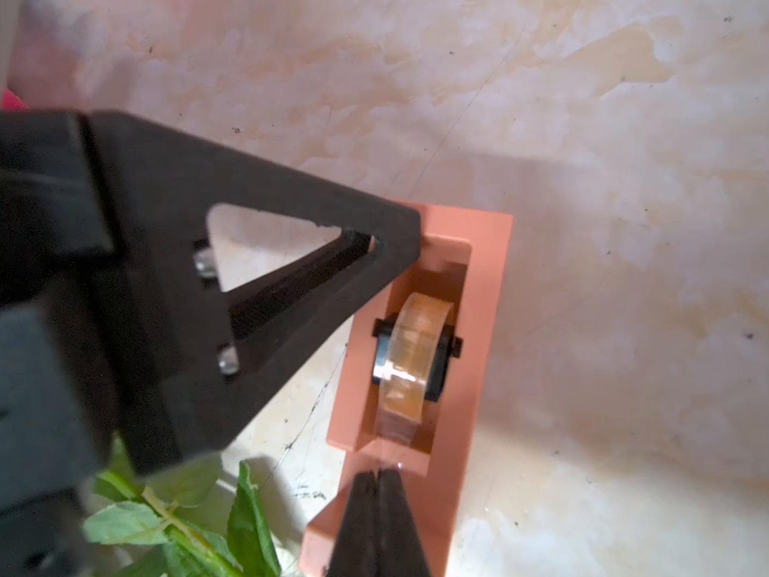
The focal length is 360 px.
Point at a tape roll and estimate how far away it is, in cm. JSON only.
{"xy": [425, 312], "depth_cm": 11.4}
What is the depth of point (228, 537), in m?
0.168
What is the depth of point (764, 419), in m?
0.133
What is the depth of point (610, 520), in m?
0.141
